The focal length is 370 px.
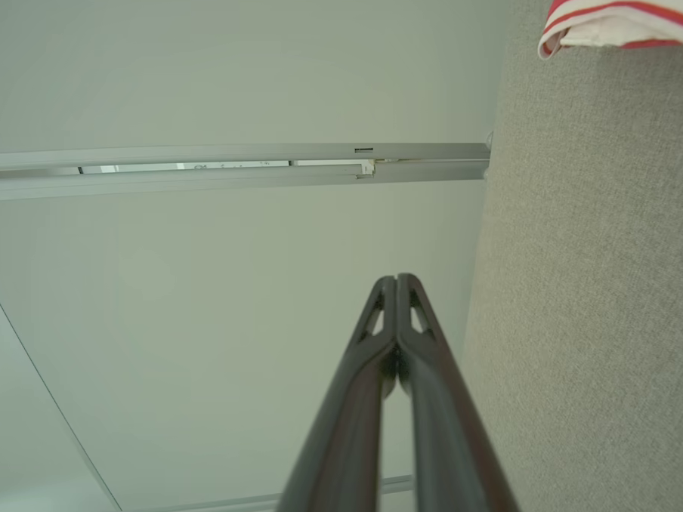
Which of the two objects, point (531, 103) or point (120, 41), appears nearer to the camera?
point (531, 103)

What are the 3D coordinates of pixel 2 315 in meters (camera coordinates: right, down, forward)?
(-0.604, 0.106, 0.705)

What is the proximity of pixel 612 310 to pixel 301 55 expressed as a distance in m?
0.556

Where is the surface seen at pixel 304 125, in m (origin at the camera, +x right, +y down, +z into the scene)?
(-0.061, -0.215, 0.622)

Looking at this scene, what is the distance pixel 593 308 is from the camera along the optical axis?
22.4cm

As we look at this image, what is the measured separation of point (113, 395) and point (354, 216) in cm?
60.5

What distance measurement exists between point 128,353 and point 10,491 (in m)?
0.495

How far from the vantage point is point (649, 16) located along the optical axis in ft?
0.408

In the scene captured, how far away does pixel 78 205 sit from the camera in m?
0.643

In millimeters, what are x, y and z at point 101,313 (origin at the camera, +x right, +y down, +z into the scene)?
(-434, 106, 715)

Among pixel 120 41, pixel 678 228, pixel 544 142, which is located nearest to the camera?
pixel 678 228

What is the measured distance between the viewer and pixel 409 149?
2.112ft

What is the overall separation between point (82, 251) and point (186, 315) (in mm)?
201

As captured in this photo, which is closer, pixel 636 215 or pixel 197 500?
pixel 636 215

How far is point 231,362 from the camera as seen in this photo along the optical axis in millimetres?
775

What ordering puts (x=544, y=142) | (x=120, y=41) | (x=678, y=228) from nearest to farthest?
(x=678, y=228)
(x=544, y=142)
(x=120, y=41)

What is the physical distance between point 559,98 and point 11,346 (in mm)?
947

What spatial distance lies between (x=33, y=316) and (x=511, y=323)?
0.805 metres

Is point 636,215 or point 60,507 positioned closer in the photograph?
point 636,215

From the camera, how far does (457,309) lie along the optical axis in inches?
30.60

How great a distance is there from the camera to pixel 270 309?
73.9 cm

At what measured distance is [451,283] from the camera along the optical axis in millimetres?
751

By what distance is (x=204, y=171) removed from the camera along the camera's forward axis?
2.080 feet
